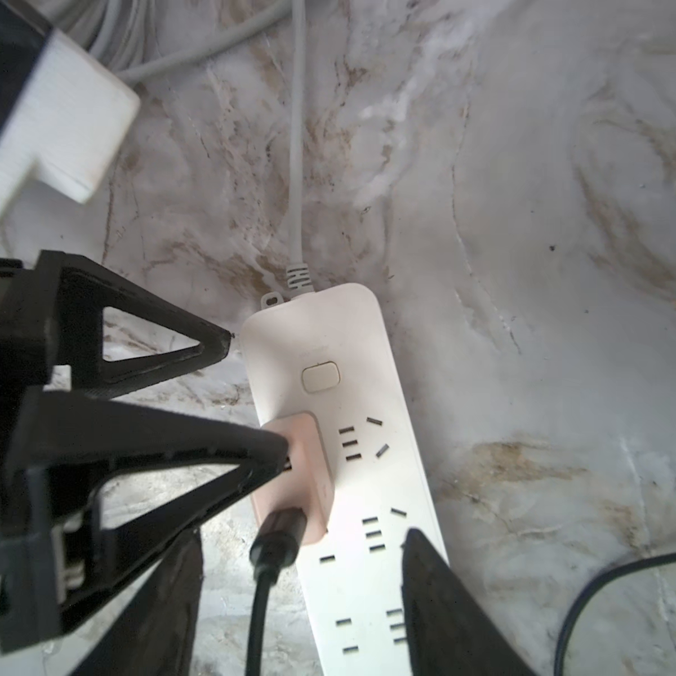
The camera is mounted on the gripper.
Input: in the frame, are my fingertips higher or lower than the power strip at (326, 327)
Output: lower
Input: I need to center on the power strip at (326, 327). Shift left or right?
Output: right
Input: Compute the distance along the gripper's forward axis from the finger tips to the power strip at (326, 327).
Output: 10.5 centimetres
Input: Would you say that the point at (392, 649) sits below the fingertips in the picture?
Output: yes
